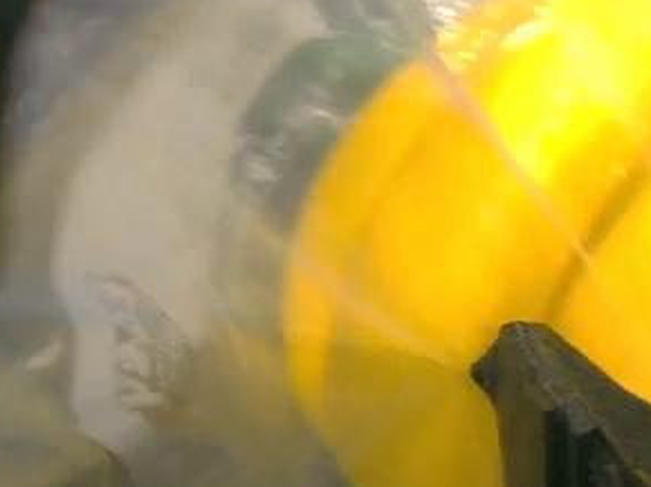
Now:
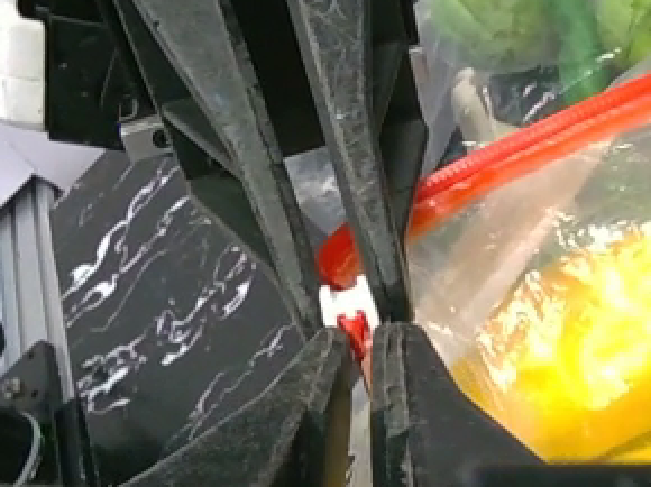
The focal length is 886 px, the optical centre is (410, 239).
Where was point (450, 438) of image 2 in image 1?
on the gripper
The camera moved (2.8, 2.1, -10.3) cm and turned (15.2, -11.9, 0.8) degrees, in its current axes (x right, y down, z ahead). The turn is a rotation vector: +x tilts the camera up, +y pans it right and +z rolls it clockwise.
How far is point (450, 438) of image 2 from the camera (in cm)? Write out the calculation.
Same point in image 1: it moves with the camera, so can't triangulate
Depth by eye ~ 9.1 cm
